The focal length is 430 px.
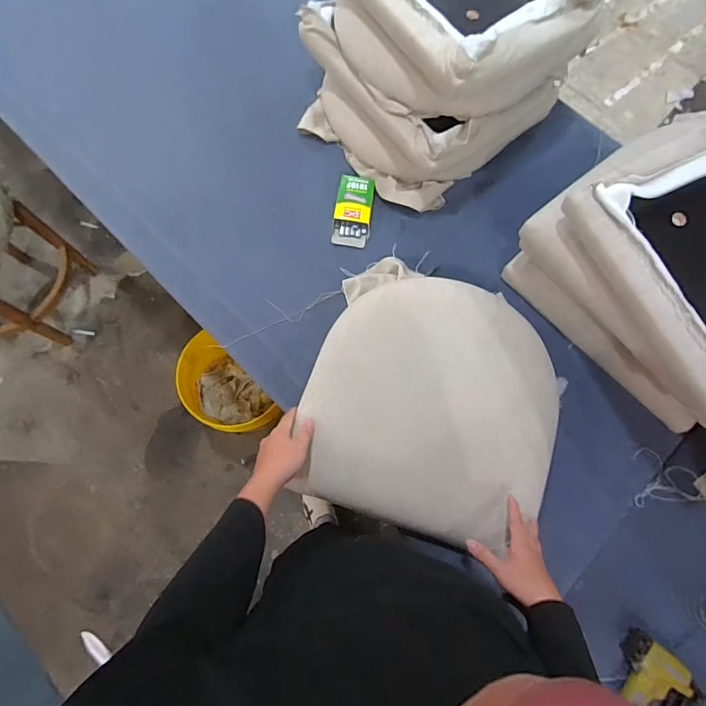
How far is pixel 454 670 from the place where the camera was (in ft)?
1.33

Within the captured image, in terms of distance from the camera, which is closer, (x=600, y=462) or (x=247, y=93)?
(x=600, y=462)

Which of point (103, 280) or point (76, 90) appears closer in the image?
point (76, 90)

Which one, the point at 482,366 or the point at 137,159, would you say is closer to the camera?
the point at 482,366

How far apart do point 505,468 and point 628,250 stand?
1.270 feet

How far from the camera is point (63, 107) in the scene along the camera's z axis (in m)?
1.01

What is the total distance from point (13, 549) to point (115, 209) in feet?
4.17

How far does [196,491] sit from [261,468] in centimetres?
103.2

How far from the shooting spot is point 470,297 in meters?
0.79

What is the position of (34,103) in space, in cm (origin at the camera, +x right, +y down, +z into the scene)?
(-75.2, -58.9, 101.6)

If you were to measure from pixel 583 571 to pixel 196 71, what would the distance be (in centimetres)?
137.5

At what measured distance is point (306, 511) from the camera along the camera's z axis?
145.5 cm

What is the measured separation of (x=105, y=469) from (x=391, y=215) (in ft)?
4.34

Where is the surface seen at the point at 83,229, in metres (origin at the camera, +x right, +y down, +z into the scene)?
(-1.131, -0.517, 1.809)

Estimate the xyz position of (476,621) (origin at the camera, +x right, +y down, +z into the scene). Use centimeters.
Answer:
(12.6, 27.4, 44.0)

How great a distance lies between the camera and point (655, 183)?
0.64m

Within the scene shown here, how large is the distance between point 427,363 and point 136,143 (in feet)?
2.73

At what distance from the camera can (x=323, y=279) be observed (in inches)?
36.15

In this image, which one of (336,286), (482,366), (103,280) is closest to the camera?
(482,366)

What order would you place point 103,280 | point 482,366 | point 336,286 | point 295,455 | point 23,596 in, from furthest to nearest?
point 103,280 → point 23,596 → point 336,286 → point 482,366 → point 295,455

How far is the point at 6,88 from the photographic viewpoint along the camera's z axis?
40.58 inches

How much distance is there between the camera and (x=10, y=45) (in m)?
1.07

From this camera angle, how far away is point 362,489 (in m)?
0.70
